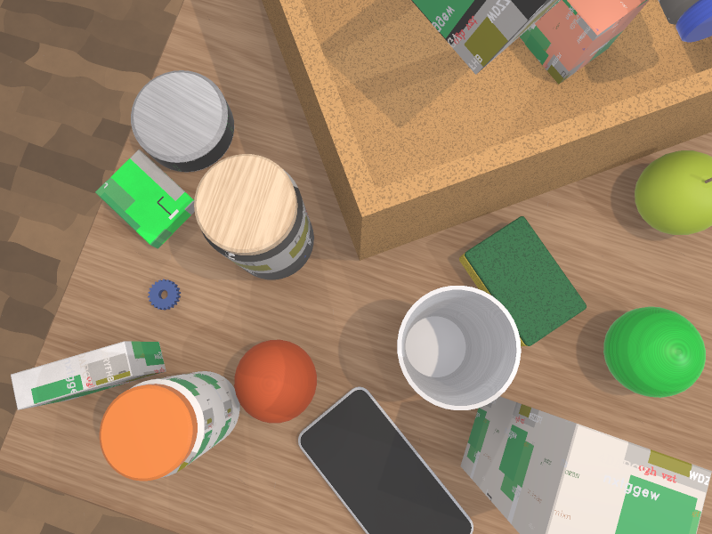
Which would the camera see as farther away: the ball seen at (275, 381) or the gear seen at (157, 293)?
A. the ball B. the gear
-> B.
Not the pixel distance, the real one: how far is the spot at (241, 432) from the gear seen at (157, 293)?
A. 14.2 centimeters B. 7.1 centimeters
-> A.
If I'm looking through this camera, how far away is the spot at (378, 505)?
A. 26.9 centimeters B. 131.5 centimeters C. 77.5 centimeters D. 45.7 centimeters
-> D.
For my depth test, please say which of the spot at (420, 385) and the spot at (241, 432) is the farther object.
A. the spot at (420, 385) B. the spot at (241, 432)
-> B.
